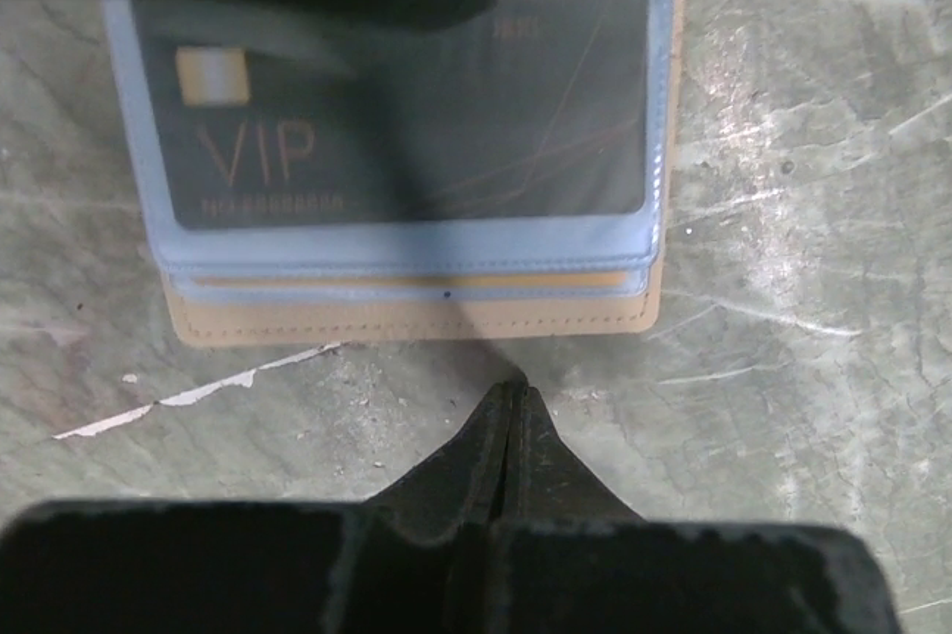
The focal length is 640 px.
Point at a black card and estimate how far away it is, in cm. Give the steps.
Location: (336, 122)
Edges: (152, 105), (646, 88)
Span in the image = √((646 - 152)² + (105 - 88)²) = 494 px
Actual span ≈ 8.7 cm
Distance from the camera = focal length · actual span / span in the image = 640 · 8.7 / 494 = 11.3 cm
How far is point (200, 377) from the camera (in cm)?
14.4
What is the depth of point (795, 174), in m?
0.14
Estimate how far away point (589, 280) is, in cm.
12.8
